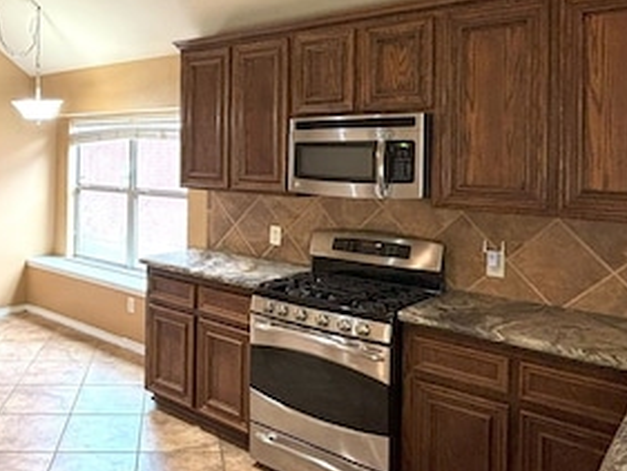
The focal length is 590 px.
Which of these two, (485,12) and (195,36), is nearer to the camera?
(485,12)

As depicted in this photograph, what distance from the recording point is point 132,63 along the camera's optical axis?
15.1 ft

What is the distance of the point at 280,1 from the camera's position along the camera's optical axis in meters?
3.36

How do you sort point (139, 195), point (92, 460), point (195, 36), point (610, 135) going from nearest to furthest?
point (610, 135)
point (92, 460)
point (195, 36)
point (139, 195)

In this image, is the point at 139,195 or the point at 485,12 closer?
the point at 485,12

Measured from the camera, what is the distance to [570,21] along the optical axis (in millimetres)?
2602

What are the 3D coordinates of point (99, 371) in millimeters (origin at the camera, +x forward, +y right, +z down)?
(4329, -1624, 1012)

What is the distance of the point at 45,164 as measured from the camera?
18.0ft

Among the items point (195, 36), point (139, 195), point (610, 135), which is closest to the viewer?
point (610, 135)

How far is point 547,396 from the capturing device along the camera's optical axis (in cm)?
255

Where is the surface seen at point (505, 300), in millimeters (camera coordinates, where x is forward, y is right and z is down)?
(3157, 866, 278)

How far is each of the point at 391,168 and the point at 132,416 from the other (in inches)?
87.0

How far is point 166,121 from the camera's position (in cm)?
472

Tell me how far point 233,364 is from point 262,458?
1.60 ft

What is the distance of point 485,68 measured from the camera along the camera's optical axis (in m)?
2.81

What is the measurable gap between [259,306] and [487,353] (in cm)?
108

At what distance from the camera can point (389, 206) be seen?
349 centimetres

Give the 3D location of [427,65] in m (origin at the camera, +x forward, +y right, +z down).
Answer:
(2.95, 0.52, -0.84)

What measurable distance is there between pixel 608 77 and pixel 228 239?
2.48m

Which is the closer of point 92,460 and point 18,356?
point 92,460

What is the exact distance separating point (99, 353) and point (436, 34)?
351 centimetres

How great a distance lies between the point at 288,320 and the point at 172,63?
94.4 inches

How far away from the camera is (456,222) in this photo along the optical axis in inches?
129
